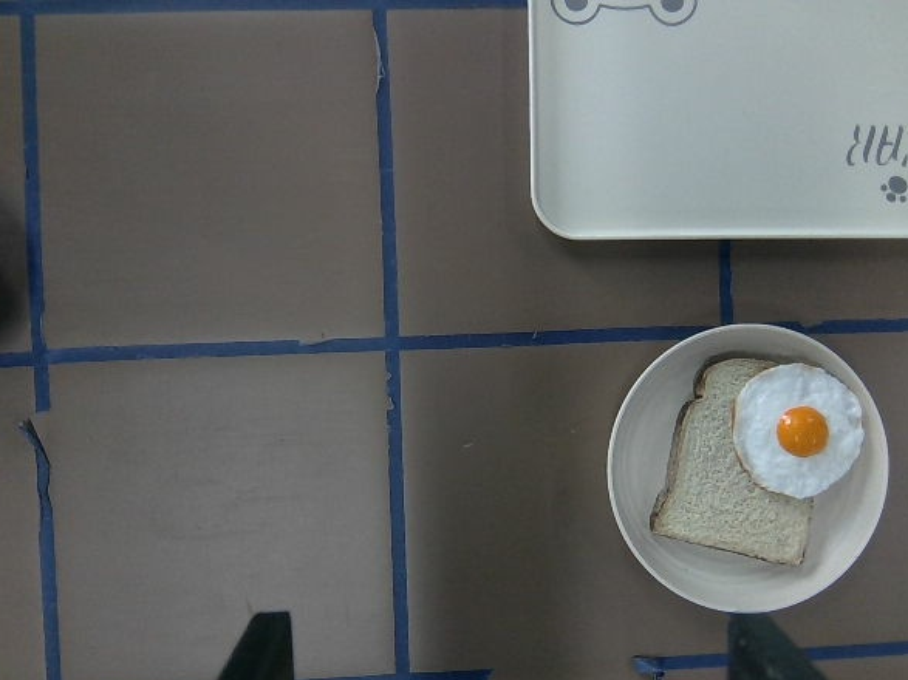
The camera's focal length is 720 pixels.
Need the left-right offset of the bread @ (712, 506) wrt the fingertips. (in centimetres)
Right 16.5 cm.
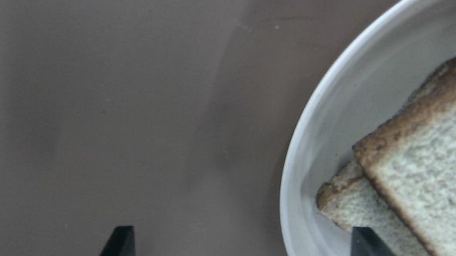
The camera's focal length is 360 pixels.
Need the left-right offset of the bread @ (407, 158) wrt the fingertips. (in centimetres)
Right 6.6 cm.
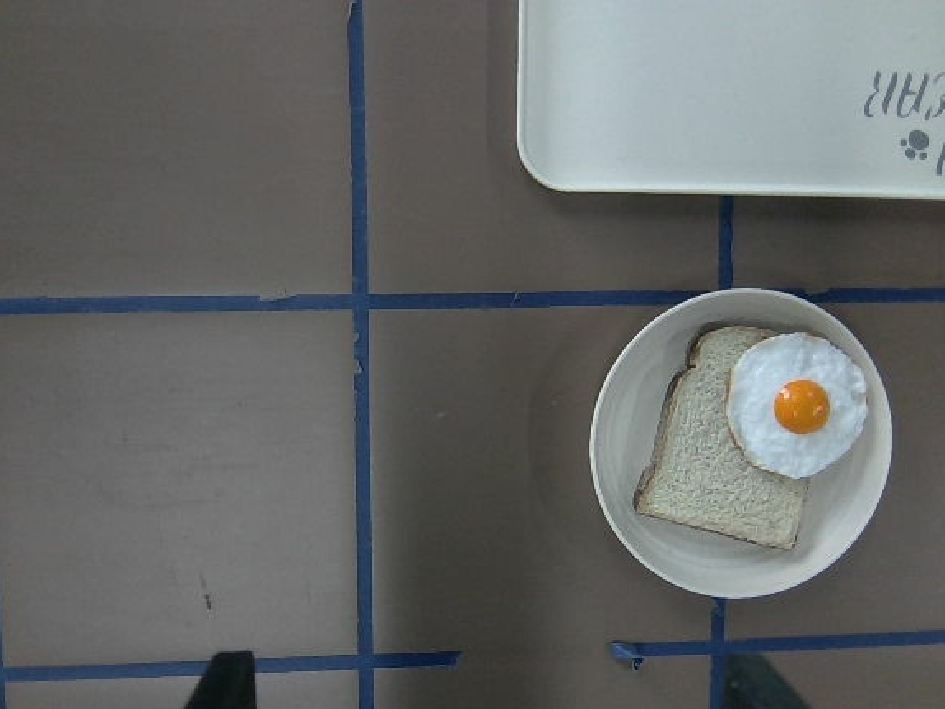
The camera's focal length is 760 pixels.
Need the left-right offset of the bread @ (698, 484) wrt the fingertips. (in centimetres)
Right 16.1 cm.
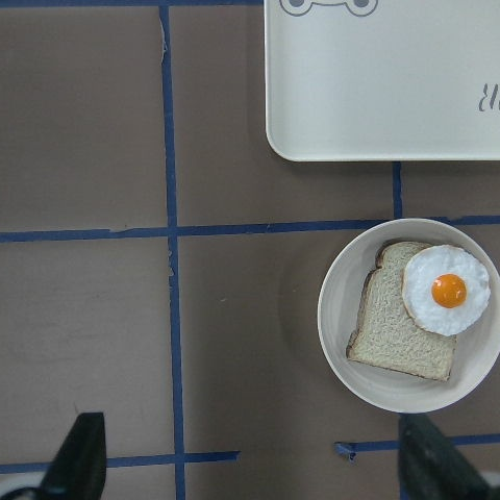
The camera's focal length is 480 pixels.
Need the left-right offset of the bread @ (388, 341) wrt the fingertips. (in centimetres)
Right 16.5 cm.
